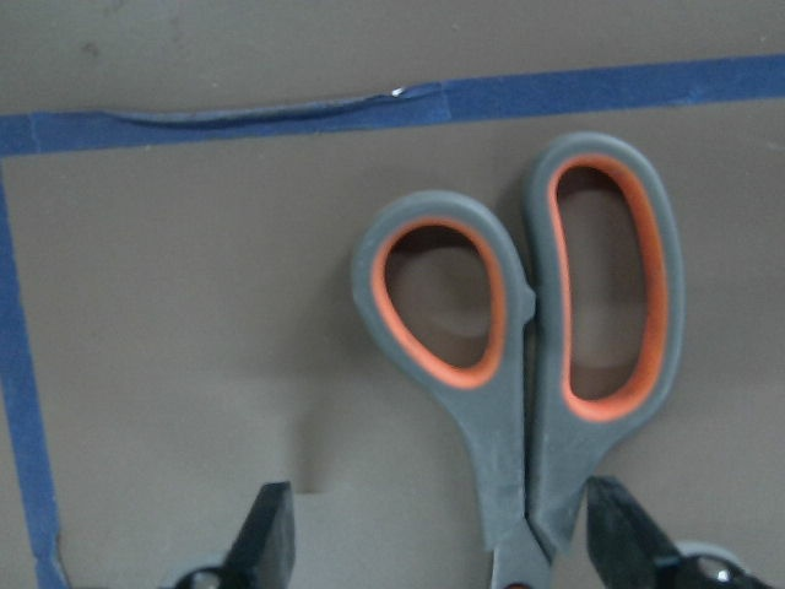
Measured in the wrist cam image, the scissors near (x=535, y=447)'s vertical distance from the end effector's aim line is 1.9 cm up.
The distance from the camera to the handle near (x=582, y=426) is 14.9 cm.
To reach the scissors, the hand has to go right.
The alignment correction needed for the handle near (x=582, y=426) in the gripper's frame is 3.7 cm right and 2.5 cm up.
